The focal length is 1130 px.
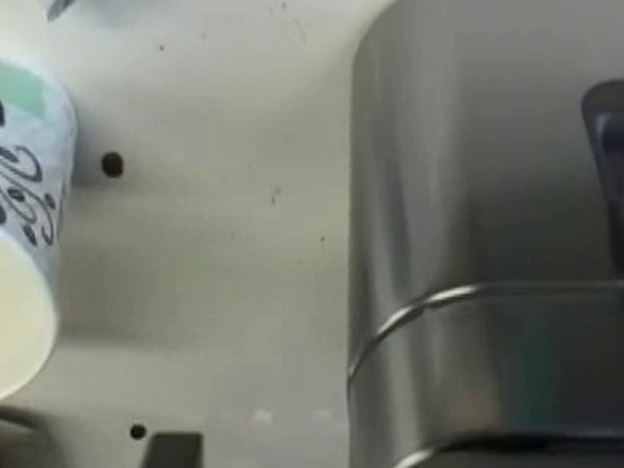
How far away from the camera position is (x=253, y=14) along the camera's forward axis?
1.328ft

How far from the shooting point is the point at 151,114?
16.89 inches

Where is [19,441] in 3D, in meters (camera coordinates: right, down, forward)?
(-0.132, 0.094, 0.501)

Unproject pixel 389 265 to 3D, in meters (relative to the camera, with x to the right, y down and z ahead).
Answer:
(0.019, 0.008, 0.288)

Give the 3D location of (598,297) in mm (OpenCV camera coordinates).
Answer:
(66, 15, 262)

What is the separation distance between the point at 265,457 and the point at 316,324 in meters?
0.091

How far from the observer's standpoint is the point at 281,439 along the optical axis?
1.755ft

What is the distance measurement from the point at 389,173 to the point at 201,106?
0.128m

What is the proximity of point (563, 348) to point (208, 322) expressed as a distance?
0.862 feet

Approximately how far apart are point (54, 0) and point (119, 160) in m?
0.097

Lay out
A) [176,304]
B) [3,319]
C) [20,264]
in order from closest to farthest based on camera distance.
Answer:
[20,264] < [3,319] < [176,304]

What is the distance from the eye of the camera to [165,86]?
1.384 feet

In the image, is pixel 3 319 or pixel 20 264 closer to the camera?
pixel 20 264

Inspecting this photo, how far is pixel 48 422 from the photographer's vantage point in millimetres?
532

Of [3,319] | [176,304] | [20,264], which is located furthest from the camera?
[176,304]

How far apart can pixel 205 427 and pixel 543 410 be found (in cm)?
31.7

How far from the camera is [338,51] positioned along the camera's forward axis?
1.353ft

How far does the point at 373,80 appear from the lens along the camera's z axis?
0.370 meters

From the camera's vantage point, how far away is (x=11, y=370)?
14.23 inches

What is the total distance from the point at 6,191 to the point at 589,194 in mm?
171

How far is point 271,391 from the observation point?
20.34 inches

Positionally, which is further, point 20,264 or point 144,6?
point 144,6
